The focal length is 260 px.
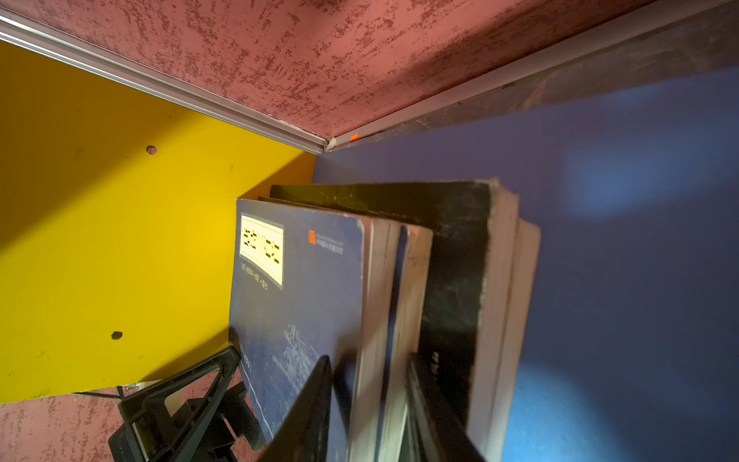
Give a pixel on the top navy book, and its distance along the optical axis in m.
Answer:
[304, 279], 0.116 m

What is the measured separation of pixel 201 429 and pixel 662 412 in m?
0.243

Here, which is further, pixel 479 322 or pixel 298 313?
pixel 298 313

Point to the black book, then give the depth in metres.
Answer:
[452,259], 0.085 metres

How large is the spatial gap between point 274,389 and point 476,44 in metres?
0.333

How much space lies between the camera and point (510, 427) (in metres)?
0.097

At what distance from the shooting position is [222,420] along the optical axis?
26.7 centimetres

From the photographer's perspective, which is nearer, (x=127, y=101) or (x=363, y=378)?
(x=363, y=378)

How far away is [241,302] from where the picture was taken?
0.207m

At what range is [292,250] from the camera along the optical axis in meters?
0.130

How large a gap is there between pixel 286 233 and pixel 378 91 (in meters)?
0.315

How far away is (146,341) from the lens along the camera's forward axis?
0.189 m

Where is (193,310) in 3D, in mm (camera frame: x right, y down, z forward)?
(-138, 64, 208)

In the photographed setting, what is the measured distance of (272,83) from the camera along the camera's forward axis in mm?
407

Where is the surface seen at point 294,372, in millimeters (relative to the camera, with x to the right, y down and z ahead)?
(-33, 65, 121)

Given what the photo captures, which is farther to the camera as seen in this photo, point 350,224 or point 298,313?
point 298,313

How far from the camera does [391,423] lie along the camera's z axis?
87mm

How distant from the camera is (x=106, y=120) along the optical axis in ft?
0.577

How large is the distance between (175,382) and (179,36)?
1.218ft
